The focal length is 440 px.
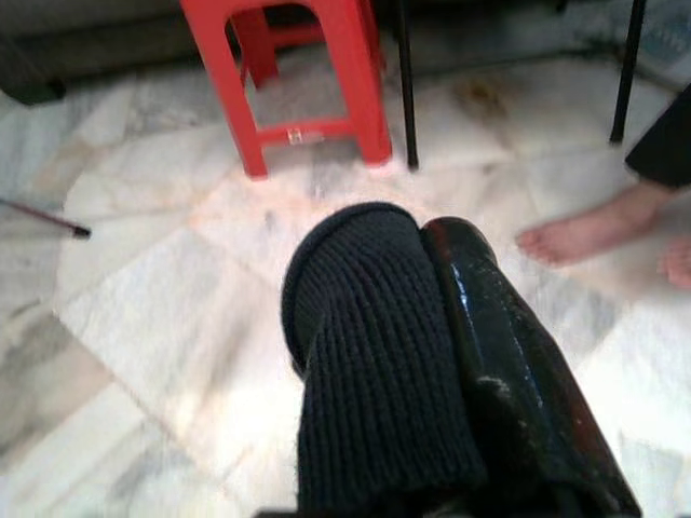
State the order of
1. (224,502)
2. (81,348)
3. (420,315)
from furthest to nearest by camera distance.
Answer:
(81,348) → (224,502) → (420,315)

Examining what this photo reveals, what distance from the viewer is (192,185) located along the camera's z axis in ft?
3.416

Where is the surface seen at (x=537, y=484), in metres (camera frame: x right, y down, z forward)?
(0.027, 0.033, 0.062)

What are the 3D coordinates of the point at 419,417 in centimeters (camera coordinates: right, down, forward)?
(1.0, 2.2, 5.9)

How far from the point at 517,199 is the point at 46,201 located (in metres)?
1.132

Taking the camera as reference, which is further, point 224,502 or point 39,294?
point 39,294

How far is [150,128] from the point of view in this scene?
115.9 centimetres

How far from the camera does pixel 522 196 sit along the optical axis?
0.873 metres

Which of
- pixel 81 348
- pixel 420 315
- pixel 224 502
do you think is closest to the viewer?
pixel 420 315

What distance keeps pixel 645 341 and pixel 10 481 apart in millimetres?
1140

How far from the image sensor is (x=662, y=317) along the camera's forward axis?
2.415ft

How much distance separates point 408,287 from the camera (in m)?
0.065

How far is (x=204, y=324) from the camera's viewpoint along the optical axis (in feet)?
2.835

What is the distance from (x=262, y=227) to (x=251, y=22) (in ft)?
1.639

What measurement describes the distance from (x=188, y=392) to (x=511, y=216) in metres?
0.703

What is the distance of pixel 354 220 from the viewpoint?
3.27 inches

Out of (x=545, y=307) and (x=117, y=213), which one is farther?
(x=117, y=213)

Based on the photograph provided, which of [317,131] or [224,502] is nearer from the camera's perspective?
[224,502]

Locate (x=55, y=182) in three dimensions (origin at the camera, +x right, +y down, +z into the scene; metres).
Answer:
(-0.760, -0.189, 1.129)

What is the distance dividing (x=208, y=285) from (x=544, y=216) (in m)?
0.690

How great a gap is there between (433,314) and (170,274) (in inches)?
37.63

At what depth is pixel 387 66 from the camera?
107.9cm

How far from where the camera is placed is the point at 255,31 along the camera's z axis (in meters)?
1.047
